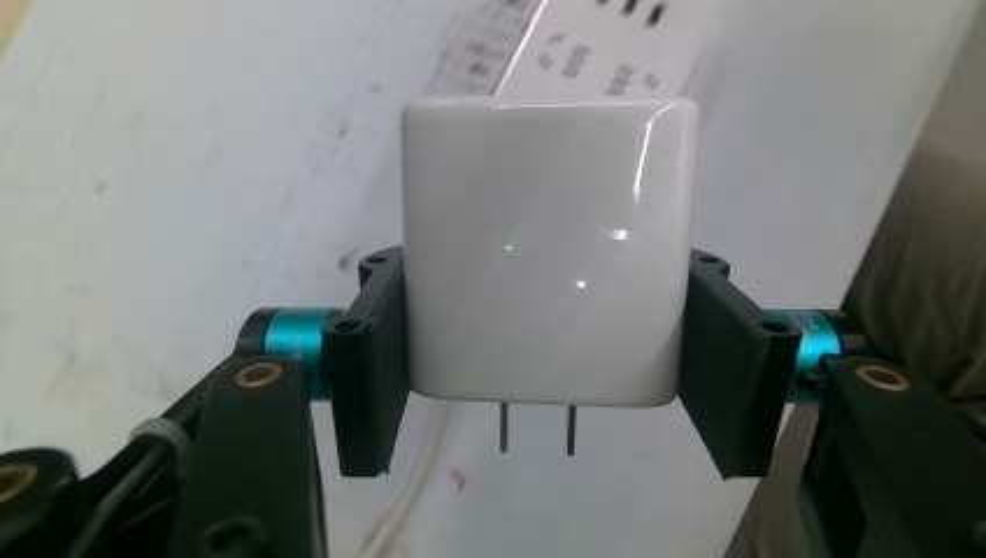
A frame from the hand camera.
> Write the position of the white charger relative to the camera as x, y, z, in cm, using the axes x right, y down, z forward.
(1.0, -1.7, 8.7)
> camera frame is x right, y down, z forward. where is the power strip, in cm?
(5.7, -12.0, 26.1)
